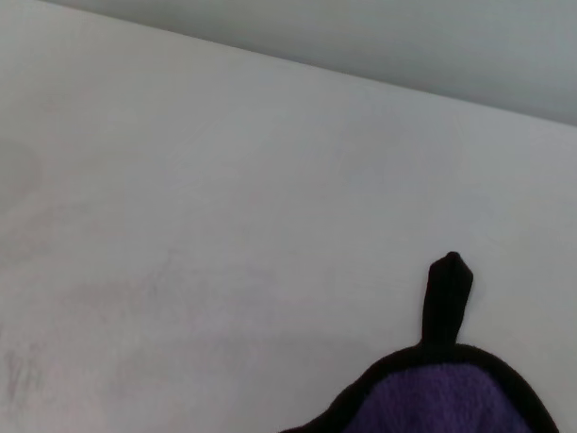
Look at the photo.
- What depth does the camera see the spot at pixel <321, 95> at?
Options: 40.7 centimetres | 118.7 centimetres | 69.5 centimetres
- 40.7 centimetres
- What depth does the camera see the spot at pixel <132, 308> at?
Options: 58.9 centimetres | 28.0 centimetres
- 28.0 centimetres
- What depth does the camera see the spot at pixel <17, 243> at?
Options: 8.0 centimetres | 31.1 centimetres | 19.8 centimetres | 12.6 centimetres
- 31.1 centimetres
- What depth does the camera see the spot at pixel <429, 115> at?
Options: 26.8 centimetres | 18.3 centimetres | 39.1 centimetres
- 39.1 centimetres
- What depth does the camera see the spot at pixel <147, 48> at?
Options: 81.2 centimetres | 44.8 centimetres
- 44.8 centimetres
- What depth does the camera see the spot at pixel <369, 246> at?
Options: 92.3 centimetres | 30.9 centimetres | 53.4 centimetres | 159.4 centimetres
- 30.9 centimetres
